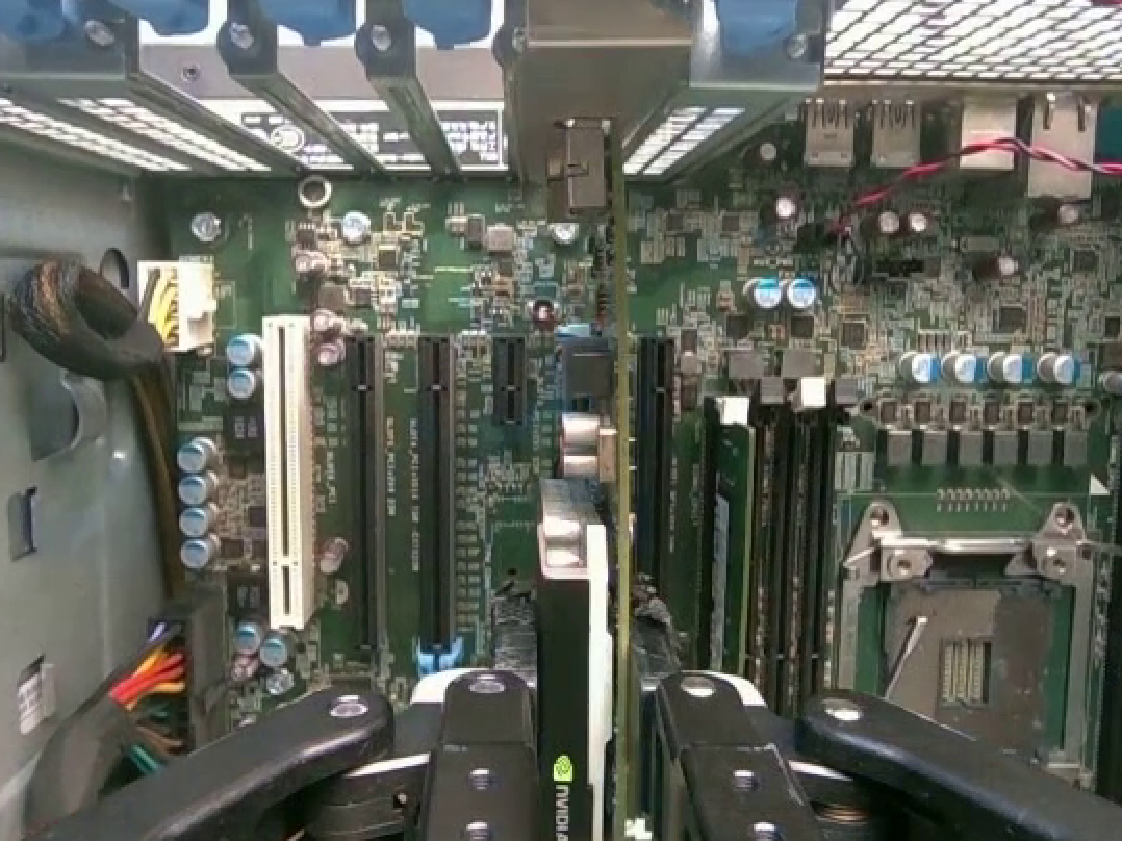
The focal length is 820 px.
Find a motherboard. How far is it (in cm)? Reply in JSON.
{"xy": [885, 388], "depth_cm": 23.6}
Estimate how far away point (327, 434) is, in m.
0.23
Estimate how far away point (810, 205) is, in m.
0.23
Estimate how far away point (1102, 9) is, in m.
0.14
